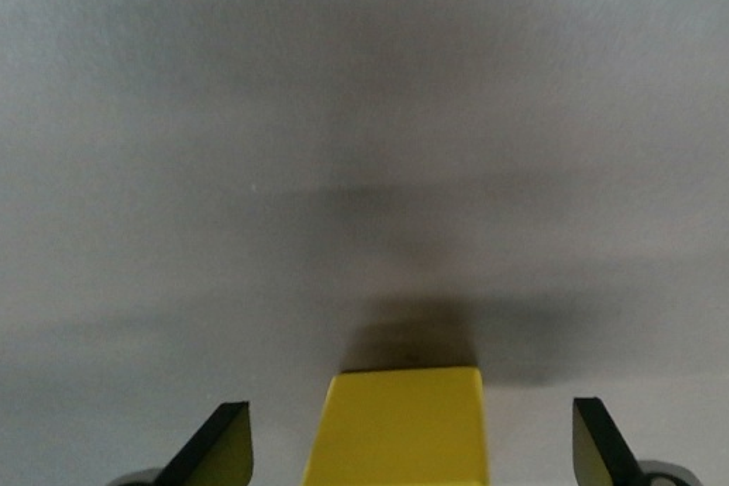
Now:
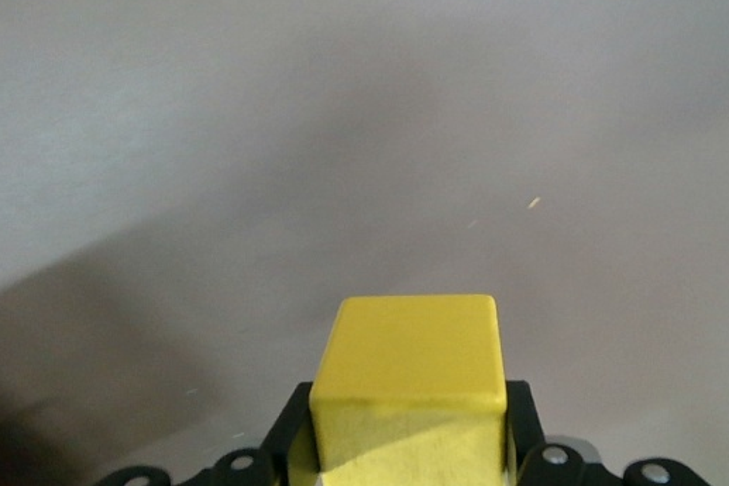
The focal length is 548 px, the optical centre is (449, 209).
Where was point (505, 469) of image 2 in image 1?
moved
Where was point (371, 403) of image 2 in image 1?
moved
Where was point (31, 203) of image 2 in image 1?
out of view
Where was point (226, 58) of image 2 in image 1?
out of view
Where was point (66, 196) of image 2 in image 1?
out of view
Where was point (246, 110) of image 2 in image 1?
out of view
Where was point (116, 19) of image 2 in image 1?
out of view
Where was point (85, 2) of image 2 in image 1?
out of view
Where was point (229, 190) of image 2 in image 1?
out of view
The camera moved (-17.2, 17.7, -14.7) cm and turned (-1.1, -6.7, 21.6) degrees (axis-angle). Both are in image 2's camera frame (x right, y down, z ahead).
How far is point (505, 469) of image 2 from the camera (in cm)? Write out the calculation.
Same point in image 1: it moved, so can't triangulate
Depth ≈ 13.6 cm
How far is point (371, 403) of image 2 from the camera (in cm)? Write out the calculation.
Same point in image 1: it moved, so can't triangulate
Depth ≈ 13.0 cm
